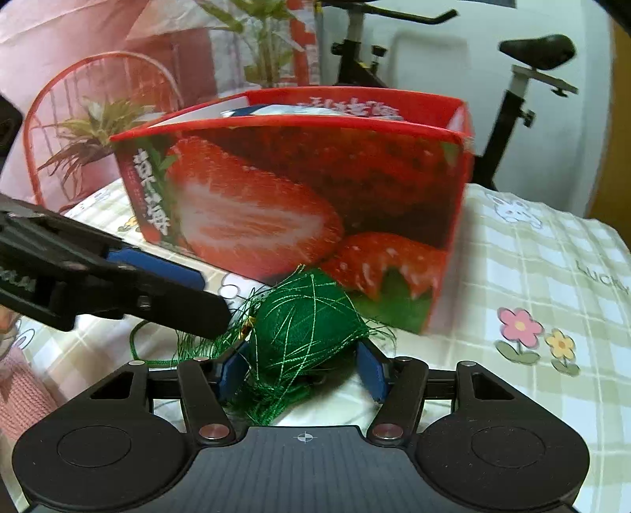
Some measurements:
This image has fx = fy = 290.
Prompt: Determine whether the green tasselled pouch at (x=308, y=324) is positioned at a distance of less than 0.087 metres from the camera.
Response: no

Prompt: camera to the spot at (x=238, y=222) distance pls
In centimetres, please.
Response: 20.2 centimetres

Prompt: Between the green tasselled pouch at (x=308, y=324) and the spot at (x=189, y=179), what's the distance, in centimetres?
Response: 14.2 centimetres

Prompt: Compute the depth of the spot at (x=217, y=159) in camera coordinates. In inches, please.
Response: 6.9 inches

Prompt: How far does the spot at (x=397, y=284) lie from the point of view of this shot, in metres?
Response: 0.166 metres

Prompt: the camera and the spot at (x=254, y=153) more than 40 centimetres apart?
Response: no

